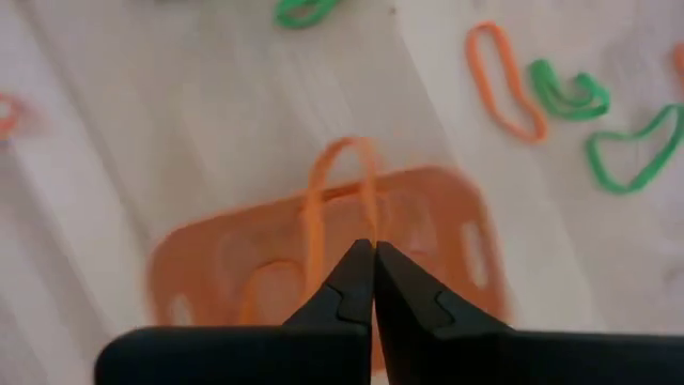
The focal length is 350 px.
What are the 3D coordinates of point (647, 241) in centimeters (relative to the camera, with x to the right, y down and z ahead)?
(19.3, 3.0, 21.8)

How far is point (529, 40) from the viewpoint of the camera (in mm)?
208

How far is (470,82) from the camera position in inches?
8.17

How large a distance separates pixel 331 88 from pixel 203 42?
0.08m

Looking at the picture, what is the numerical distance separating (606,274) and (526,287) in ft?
0.17

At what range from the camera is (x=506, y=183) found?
21.2 cm

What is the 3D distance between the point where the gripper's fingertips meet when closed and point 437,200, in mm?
106

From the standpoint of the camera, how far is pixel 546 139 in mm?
211

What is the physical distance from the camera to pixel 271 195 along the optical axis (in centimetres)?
20.5

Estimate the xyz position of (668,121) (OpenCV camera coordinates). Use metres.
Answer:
(0.203, -0.045, 0.214)

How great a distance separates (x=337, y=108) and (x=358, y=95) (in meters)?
0.01

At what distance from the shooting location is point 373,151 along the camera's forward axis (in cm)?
20.7

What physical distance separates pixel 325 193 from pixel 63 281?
6.41 inches

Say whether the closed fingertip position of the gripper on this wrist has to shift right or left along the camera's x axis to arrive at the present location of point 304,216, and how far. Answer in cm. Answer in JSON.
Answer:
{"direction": "left", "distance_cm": 3.3}

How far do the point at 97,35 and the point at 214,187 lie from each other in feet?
0.35

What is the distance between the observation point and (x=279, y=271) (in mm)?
205

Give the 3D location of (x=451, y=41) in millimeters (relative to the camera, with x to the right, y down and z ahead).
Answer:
(65, -91, 206)

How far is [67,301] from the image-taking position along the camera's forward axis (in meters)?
0.20

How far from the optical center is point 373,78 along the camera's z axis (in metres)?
0.20

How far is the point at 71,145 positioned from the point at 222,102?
9.1 centimetres

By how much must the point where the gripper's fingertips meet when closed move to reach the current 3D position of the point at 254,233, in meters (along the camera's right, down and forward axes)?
(-0.062, 0.005, 0.093)

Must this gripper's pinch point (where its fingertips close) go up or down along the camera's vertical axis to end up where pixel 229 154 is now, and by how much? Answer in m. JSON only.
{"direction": "up", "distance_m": 0.042}
